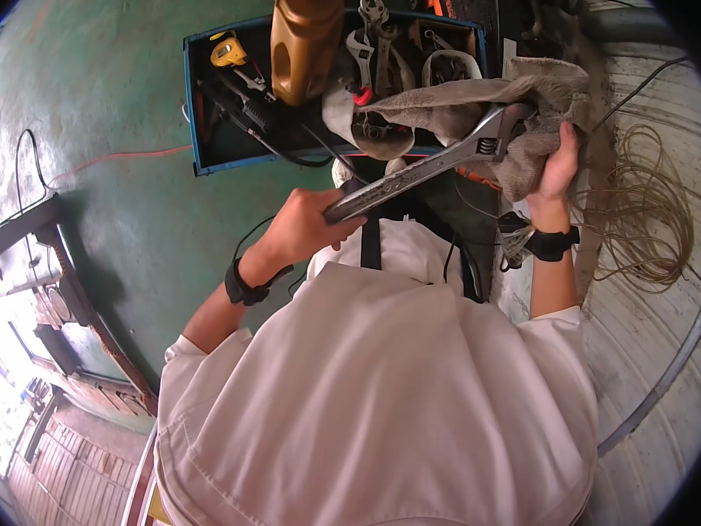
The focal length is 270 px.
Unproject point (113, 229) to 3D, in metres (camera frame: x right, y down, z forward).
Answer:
(-1.500, -0.222, 1.214)

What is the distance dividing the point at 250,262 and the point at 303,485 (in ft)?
0.761

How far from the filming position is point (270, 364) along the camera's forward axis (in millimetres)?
211

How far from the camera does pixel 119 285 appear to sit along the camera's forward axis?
1.423 meters

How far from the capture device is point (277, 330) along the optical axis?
0.788 feet

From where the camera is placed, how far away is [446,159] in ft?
0.794

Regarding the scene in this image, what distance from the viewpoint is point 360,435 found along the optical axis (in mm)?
170

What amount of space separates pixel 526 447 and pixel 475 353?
14.9cm

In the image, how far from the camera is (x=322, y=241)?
297 millimetres

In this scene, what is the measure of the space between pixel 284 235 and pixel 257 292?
80 mm

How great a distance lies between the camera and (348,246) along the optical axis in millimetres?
455

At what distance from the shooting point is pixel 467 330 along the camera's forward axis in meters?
0.347

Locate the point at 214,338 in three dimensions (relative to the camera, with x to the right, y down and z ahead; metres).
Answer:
(-0.165, 0.093, 0.290)

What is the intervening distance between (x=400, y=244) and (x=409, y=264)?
0.048 m

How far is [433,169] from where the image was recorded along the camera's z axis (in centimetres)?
25.1

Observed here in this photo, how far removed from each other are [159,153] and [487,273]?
2052 mm

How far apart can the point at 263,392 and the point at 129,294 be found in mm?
1994

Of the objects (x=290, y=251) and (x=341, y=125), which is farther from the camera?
(x=341, y=125)

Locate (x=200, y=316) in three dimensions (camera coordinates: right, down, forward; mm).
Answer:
(-188, 67, 297)
